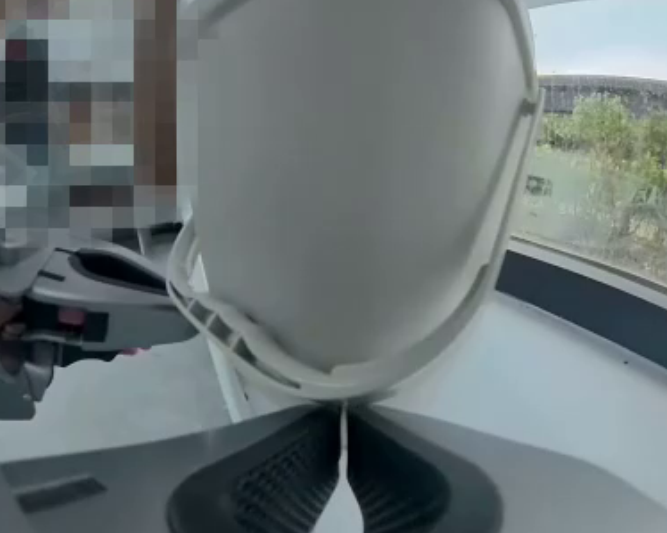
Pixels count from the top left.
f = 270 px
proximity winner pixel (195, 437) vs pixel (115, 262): pixel (195, 437)
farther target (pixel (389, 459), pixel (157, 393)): pixel (157, 393)
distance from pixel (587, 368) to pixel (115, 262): 35.3 cm
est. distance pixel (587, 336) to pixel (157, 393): 83.8 cm
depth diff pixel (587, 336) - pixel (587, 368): 3.0 cm
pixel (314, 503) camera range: 8.3 cm
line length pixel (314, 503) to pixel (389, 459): 4.1 cm
